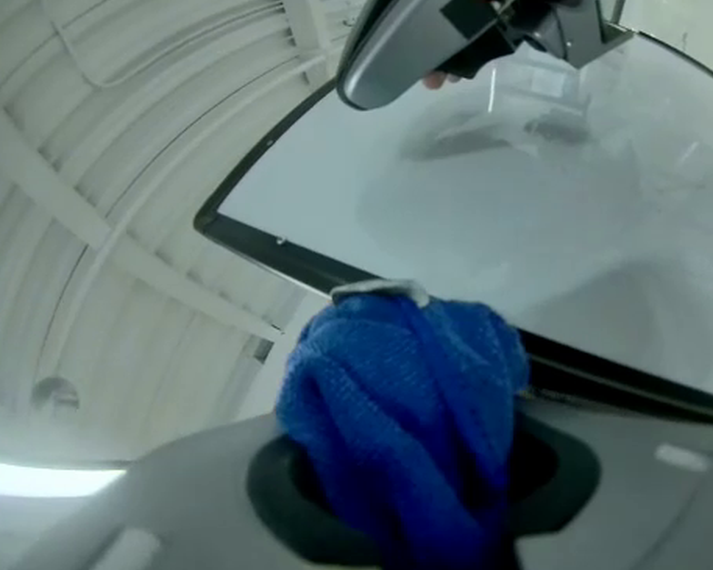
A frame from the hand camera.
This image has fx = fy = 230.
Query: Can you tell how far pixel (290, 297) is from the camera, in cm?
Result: 196.3 centimetres
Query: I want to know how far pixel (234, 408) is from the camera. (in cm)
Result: 166.6 centimetres
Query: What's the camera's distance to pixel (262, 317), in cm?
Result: 184.4 centimetres
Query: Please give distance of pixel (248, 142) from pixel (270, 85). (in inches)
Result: 13.9 inches
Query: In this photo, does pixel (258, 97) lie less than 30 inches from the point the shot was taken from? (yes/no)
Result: no
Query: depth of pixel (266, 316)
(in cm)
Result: 186.1 centimetres
